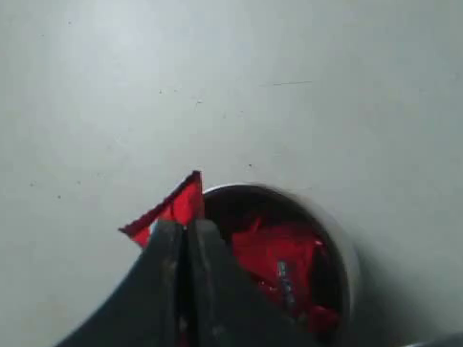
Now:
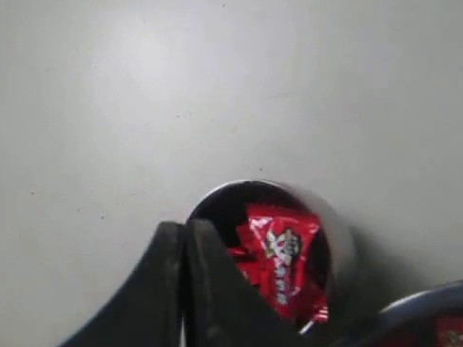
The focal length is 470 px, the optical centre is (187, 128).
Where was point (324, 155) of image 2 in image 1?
[325, 156]
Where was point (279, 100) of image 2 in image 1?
[280, 87]
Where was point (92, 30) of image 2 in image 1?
out of view
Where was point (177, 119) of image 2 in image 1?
[159, 94]
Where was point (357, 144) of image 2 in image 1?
[364, 148]
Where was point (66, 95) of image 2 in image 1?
[30, 50]
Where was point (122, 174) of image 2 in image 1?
[88, 150]
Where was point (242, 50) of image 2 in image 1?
[243, 24]
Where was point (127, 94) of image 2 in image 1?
[103, 58]
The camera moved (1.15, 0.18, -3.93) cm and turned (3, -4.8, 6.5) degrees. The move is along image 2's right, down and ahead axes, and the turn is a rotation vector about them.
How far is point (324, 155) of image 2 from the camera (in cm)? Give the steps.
Match in image 1: (325, 156)
Lens distortion: small
With the camera's turn undone = (325, 156) rotated by (-3, 4.8, -6.5) degrees = (373, 163)
Disparity in x = 373 − 324 = 49 px
Pixels from centre = 373 − 187 = 186 px
Depth = (focal length × move right − pixels from centre × move ahead) ÷ disparity = (470 × 1.15 − 186 × (-3.93)) ÷ 49 = (540.5 − (-730.98)) ÷ 49 = 1271.48 ÷ 49 = 25.9 cm
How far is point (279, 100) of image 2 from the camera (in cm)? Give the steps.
Match in image 1: (280, 87)
Lens distortion: small
With the camera's turn undone = (280, 87) rotated by (-3, 4.8, -6.5) degrees = (317, 98)
Disparity in x = 317 − 279 = 38 px
Pixels from centre = 317 − 187 = 130 px
Depth = (focal length × move right − pixels from centre × move ahead) ÷ disparity = (470 × 1.15 − 130 × (-3.93)) ÷ 38 = (540.5 − (-510.9)) ÷ 38 = 1051.4 ÷ 38 = 27.7 cm
